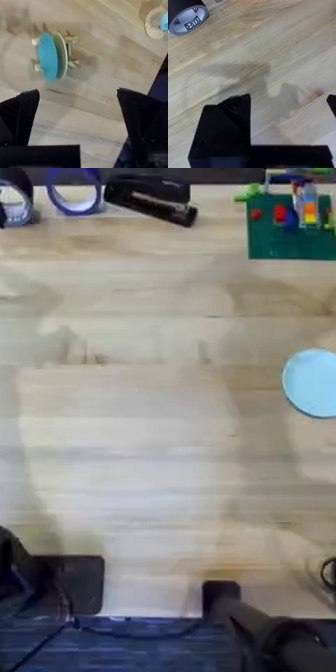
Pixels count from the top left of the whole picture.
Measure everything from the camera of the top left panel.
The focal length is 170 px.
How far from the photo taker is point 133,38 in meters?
0.557

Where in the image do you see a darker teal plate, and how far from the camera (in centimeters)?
(47, 56), 40.3 centimeters

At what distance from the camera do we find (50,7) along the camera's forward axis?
0.435 meters

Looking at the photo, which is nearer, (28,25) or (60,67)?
(60,67)

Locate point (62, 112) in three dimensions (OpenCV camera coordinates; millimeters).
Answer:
(-66, 89, 531)

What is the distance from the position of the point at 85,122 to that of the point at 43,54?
271mm

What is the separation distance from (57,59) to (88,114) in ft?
0.886

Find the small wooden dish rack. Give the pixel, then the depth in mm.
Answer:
(73, 38), 465 mm

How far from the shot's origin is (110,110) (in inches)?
23.56

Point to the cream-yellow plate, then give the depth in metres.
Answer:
(62, 54), 0.372 metres

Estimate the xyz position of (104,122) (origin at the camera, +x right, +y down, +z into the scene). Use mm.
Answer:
(72, 135, 604)

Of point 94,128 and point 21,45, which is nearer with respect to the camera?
point 21,45

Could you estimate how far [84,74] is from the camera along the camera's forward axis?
0.525m

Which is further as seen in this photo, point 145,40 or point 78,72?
point 145,40

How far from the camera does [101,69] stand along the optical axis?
543 mm

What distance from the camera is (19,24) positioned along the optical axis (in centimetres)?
41.9

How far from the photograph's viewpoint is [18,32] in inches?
16.64

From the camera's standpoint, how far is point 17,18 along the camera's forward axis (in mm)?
413

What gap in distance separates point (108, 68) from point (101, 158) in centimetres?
33.7

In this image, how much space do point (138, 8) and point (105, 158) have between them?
1.756 feet
